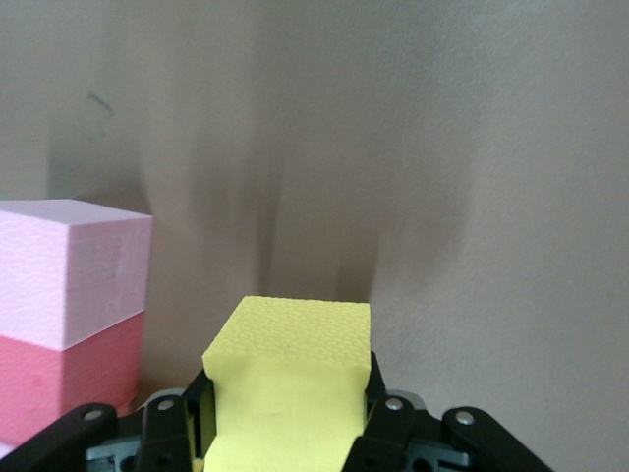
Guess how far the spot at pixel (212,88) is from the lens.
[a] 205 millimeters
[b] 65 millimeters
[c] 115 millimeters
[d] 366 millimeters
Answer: [a]
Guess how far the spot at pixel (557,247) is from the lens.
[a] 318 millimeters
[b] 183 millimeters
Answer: [b]
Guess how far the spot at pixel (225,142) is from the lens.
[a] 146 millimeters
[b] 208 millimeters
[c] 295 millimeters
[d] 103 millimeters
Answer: [b]
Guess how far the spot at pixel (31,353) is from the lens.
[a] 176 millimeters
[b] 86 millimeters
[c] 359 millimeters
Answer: [a]
